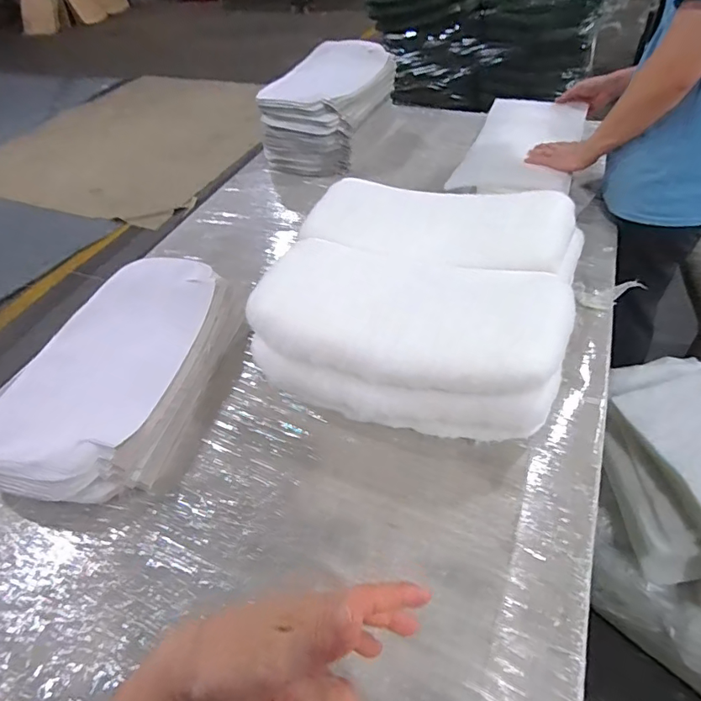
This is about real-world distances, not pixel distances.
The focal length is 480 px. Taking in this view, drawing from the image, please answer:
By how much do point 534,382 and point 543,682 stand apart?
1.089 feet

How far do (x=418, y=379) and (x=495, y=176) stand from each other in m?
0.715

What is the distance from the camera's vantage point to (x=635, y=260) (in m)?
1.076

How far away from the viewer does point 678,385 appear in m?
1.077

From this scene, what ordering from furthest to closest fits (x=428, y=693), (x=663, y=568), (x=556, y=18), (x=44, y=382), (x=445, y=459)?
(x=556, y=18)
(x=663, y=568)
(x=44, y=382)
(x=445, y=459)
(x=428, y=693)

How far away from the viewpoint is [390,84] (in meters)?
1.409

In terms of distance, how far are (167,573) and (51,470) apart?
214 mm

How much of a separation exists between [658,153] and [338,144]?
2.362 ft

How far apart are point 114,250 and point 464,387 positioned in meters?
2.380

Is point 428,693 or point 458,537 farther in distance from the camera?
point 458,537

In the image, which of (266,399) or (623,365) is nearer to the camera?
(266,399)

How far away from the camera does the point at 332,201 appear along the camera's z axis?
89.3 centimetres

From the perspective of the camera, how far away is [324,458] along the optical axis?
2.319 ft

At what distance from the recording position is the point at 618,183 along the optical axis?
3.287ft

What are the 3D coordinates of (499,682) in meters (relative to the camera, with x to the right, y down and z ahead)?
(0.164, 0.364, 0.525)

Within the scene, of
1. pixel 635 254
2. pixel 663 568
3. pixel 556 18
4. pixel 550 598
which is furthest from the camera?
pixel 556 18

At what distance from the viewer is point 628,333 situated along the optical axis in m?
1.201

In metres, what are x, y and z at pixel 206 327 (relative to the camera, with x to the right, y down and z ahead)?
(-0.254, -0.041, 0.844)

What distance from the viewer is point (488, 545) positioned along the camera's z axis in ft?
1.994

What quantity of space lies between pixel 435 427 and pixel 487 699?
32.3 centimetres

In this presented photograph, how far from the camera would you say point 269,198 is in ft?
4.128

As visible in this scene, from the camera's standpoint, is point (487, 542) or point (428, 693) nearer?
point (428, 693)

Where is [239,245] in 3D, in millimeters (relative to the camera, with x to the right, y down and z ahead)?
(-270, -255, 1167)
